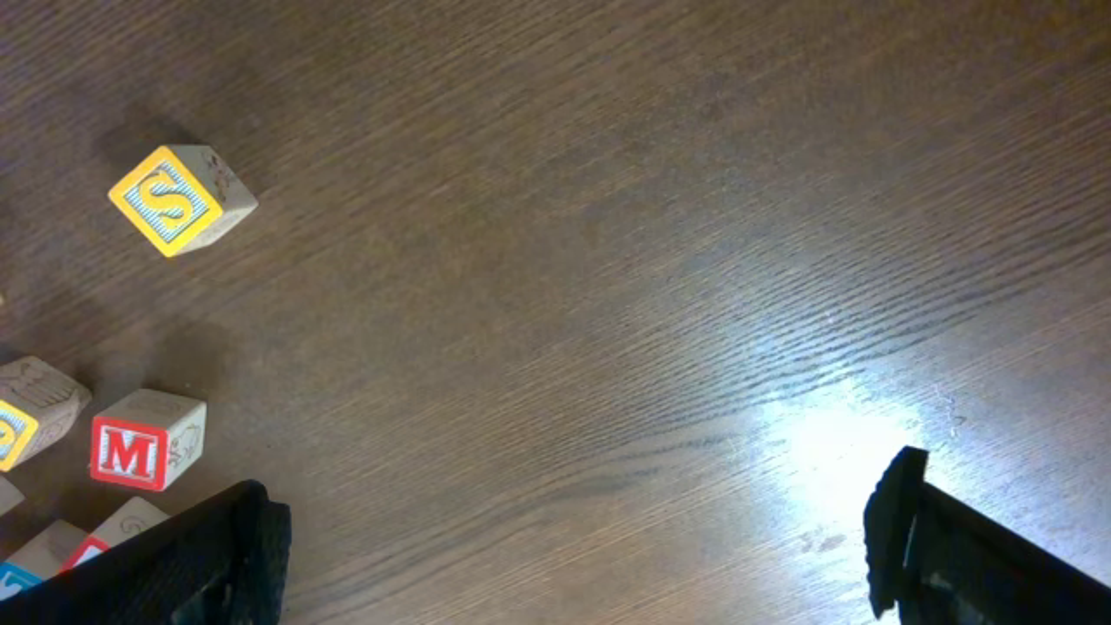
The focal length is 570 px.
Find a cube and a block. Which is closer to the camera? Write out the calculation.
Cube: pixel (148, 431), depth ≈ 23.1 cm
Block: pixel (183, 197), depth ≈ 20.5 cm
Compare the depths: 20.5 < 23.1
Closer: block
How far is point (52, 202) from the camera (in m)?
0.233
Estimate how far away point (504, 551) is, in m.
0.292
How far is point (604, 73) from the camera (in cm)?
22.9
